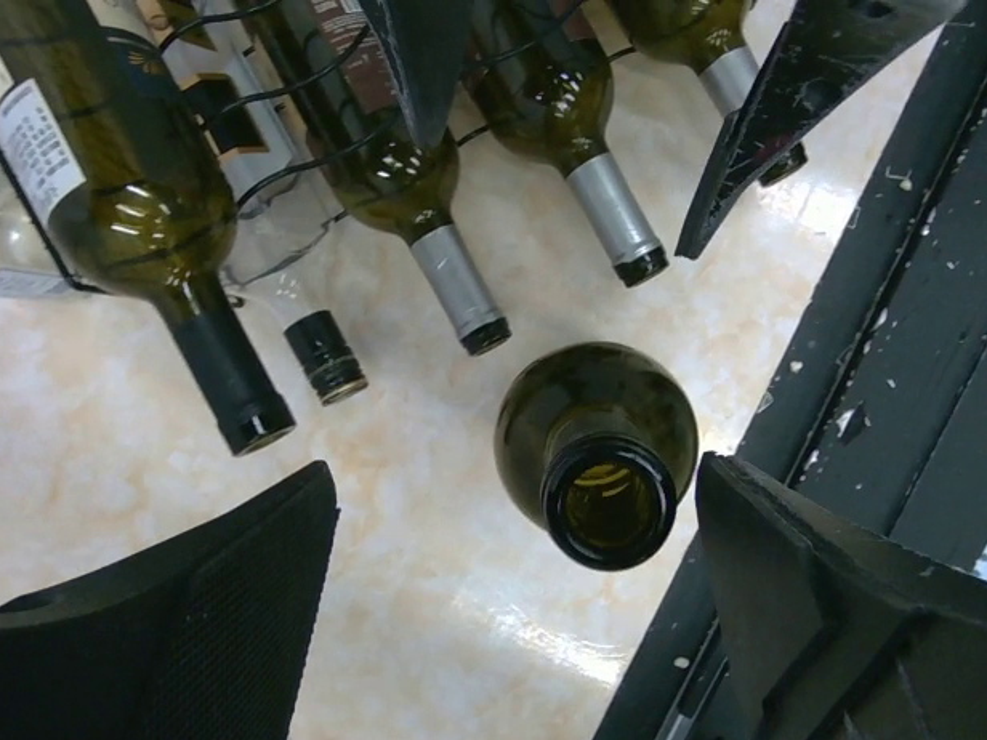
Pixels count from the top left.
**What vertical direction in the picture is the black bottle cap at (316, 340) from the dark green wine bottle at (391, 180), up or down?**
down

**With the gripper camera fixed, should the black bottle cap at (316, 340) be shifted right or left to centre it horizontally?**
right

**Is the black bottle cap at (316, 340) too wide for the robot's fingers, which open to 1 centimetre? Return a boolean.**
true

